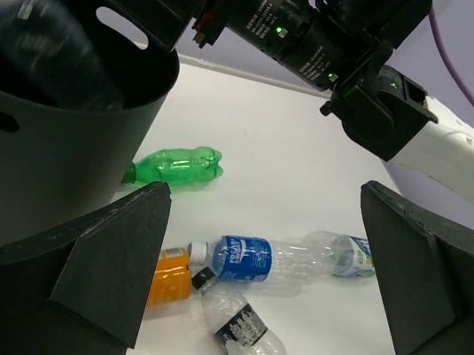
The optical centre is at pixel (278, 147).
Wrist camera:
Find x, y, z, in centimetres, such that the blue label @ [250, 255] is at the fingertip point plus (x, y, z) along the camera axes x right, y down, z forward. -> (-3.4, 13.3, 32.9)
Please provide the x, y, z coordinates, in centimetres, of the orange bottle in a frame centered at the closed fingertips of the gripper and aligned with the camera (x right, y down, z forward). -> (-11.6, 14.2, 24.2)
